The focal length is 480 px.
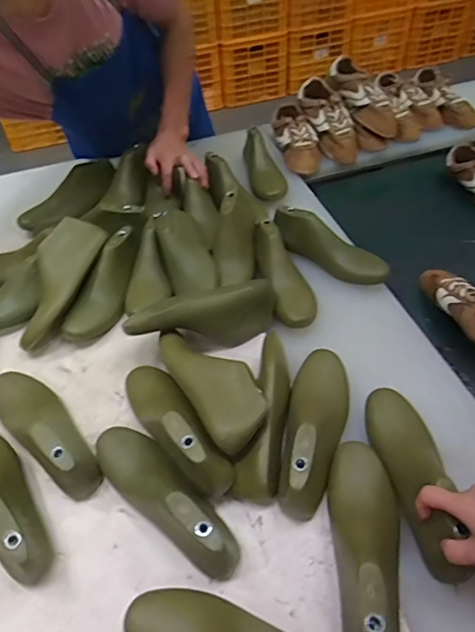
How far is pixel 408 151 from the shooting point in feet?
3.816

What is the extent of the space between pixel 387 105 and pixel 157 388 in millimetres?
892

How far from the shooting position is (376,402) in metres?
0.620

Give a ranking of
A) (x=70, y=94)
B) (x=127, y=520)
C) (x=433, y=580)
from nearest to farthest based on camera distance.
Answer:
(x=433, y=580) < (x=127, y=520) < (x=70, y=94)

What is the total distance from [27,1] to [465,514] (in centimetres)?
87.9

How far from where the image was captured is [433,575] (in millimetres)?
510

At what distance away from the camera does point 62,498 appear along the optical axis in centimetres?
59.8

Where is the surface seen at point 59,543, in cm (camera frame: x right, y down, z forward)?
(-21.4, 27.5, 56.5)

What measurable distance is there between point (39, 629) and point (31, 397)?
0.944 feet

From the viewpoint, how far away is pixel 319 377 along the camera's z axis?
2.118 ft

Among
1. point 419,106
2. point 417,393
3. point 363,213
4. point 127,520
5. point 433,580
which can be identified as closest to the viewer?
point 433,580

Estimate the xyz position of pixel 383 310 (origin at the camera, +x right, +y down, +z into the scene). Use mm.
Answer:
(239, -8, 786)

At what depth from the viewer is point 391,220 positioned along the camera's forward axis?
103.6 cm

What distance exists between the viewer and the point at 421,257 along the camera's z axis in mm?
1025

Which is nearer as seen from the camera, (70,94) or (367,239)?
(70,94)

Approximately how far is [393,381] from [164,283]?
38.9 centimetres

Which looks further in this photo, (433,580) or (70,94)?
(70,94)

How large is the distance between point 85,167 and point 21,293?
348 mm

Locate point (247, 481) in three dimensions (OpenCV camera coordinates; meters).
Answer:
(0.012, 0.203, 0.581)

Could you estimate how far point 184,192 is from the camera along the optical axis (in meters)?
0.947

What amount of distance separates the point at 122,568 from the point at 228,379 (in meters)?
0.253

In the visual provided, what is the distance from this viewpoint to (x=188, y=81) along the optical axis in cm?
99.6
